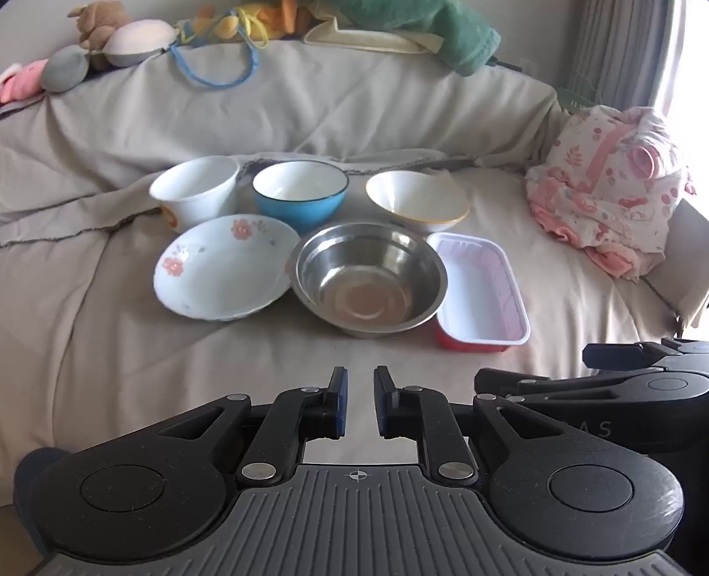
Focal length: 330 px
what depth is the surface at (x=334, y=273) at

0.410 m

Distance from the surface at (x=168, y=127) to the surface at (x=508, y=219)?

0.690 m

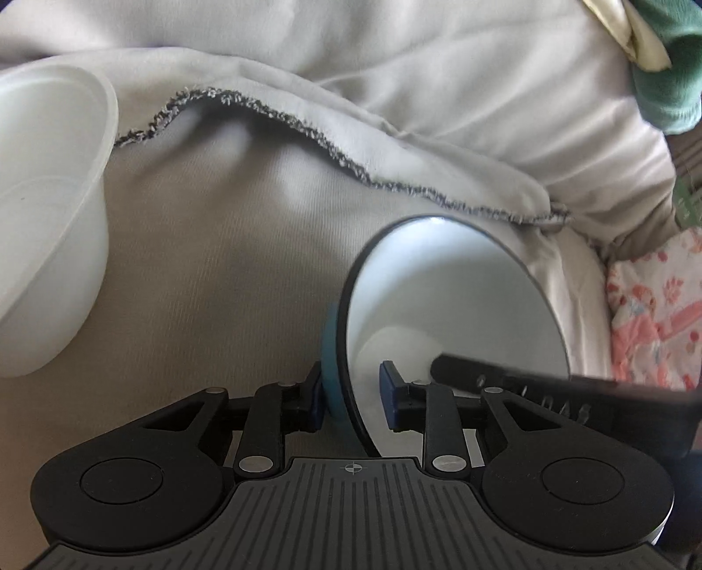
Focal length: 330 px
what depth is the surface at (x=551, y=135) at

0.320 m

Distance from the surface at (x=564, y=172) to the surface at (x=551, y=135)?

0.079 m

